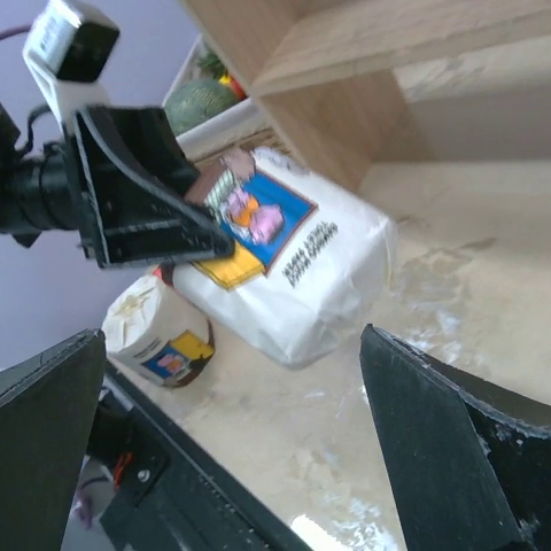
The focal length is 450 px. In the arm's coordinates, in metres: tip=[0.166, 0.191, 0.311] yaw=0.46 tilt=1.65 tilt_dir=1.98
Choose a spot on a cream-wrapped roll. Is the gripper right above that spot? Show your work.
Cream-wrapped roll: pixel (158, 333)
Going straight down, the gripper lands at: (489, 545)
Offset right in the image ≈ -0.265 m
Offset up in the image ≈ 0.252 m
Image right, in the arm's axes = (cos(yaw), sin(yaw)) = (cos(0.46), sin(0.46)) = (0.896, 0.444)
Image up, in the arm's axes = (-sin(yaw), cos(yaw)) = (-0.444, 0.896)
Move = offset right × image right + offset up × image up = -0.265 × (0.896, 0.444) + 0.252 × (-0.444, 0.896) = (-0.349, 0.108) m
Goal = tip + move = (0.166, 0.191) + (-0.349, 0.108) = (-0.183, 0.299) m
Length of the move = √((-0.349)² + 0.108²) = 0.365 m
Lined up (within 0.02 m)? 0.365 ≥ 0.02, so no
